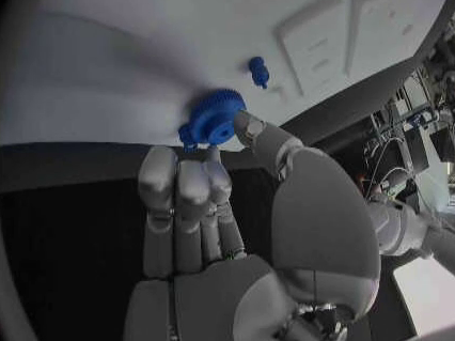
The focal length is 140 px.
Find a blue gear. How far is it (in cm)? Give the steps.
Location: (210, 121)
Endpoints: (185, 149), (240, 95)
Span in the image = √((240 − 185)² + (149 − 95)²) = 77 px
True span ≈ 7.7 cm
Distance = focal length × true span / span in the image = 140 × 7.7 / 77 = 14.0 cm
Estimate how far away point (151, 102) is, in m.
0.097
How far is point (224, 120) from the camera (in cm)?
12.8
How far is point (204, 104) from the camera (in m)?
0.118
